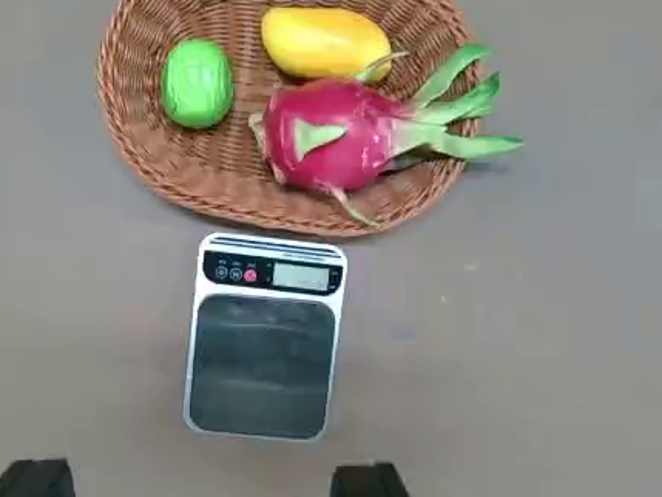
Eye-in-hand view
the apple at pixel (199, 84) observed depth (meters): 0.519
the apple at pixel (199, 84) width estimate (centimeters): 6.5
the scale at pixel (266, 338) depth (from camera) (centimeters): 60.0
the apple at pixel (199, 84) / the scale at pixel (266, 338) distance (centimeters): 25.0
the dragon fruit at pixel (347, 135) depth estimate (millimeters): 479
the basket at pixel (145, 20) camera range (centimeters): 54.9
